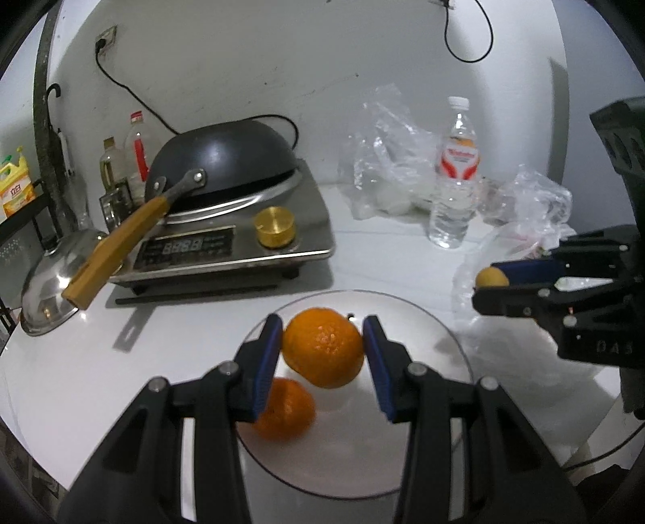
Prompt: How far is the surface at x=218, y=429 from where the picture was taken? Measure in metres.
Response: 0.049 m

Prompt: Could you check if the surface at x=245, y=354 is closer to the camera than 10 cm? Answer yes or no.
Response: yes

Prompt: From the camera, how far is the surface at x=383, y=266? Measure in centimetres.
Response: 31.4 cm

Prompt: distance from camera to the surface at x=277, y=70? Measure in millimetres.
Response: 463 mm

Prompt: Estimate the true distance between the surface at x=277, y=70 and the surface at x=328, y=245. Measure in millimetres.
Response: 514 mm

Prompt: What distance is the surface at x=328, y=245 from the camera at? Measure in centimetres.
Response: 23.8 cm

